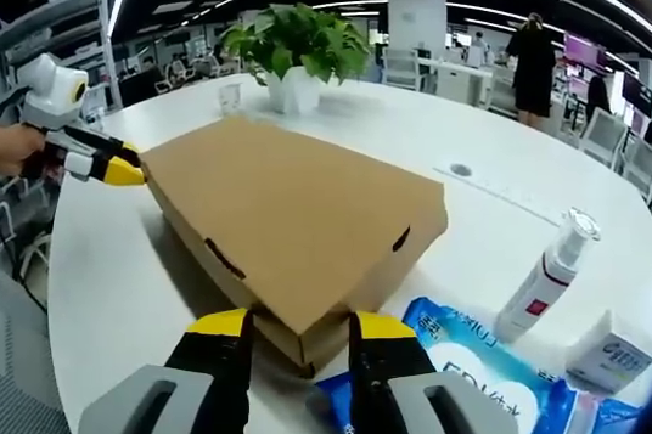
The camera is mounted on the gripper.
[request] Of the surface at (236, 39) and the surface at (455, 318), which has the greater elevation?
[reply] the surface at (236, 39)
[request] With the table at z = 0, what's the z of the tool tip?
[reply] 0.074 metres
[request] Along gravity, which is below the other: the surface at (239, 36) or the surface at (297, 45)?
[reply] the surface at (297, 45)
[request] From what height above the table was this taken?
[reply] 0.190 metres
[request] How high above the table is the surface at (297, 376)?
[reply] 0.000 metres
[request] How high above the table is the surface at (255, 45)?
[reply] 0.196 metres
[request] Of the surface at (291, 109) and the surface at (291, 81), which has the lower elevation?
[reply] the surface at (291, 109)
